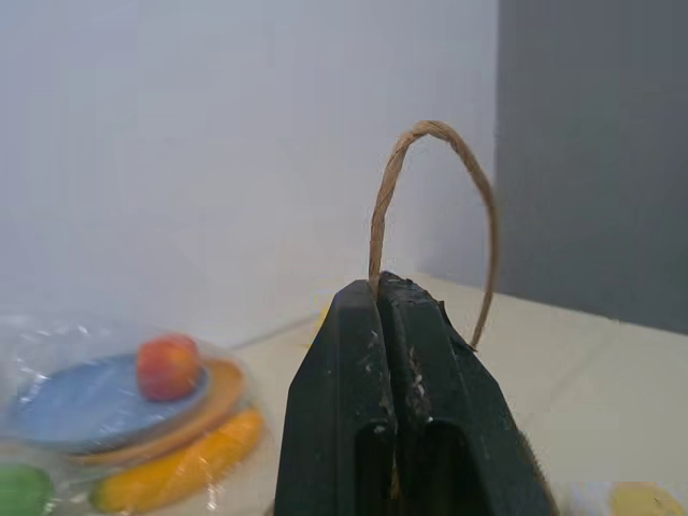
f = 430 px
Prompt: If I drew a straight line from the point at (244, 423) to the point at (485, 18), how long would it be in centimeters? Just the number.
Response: 85.0

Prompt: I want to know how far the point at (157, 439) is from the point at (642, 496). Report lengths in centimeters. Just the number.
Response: 39.3

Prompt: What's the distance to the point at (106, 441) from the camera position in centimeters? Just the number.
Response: 35.9

